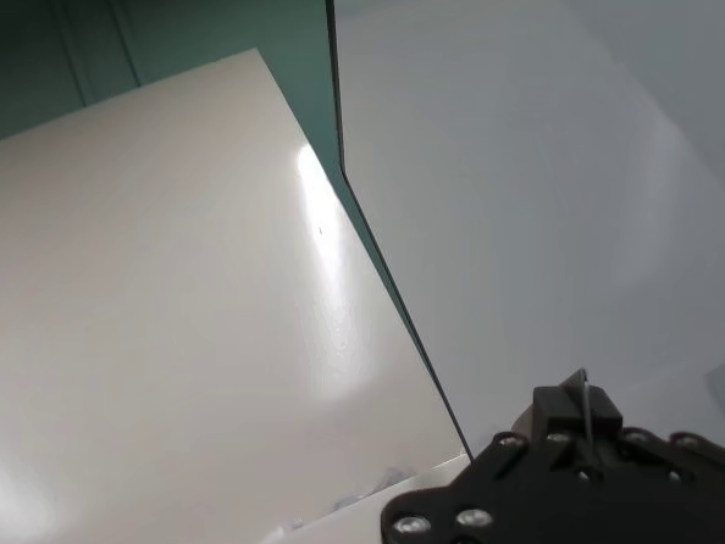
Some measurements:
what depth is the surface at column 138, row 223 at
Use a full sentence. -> The photo places the surface at column 138, row 223 at a depth of 1.46 metres.
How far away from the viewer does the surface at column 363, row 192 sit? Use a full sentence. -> The depth of the surface at column 363, row 192 is 0.85 metres.
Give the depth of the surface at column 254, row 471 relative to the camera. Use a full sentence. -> The range from the camera to the surface at column 254, row 471 is 1.13 metres.
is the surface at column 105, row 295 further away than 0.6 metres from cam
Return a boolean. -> True
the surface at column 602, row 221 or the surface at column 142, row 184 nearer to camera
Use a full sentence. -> Comparing the surface at column 602, row 221 and the surface at column 142, row 184, the smaller distance from the camera belongs to the surface at column 602, row 221.
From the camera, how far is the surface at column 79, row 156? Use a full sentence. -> The camera sees the surface at column 79, row 156 at a depth of 1.59 metres.
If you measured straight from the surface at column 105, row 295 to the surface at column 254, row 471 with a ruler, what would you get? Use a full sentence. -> The distance from the surface at column 105, row 295 to the surface at column 254, row 471 is 0.46 metres.
